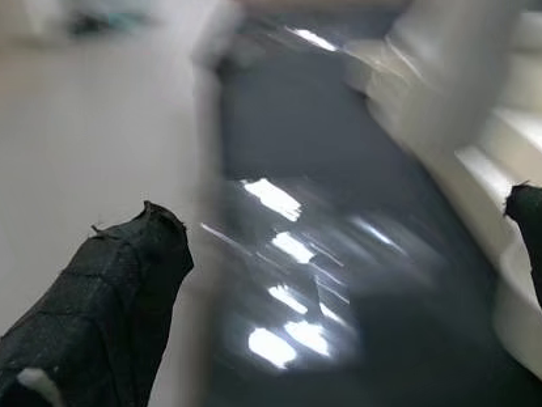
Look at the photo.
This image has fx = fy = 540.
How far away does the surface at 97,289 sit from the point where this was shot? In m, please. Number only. 0.076
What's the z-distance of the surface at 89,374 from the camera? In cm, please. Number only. 7.1
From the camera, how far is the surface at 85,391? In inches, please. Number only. 2.8
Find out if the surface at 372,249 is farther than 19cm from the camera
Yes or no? yes
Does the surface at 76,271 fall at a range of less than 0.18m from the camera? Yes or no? yes
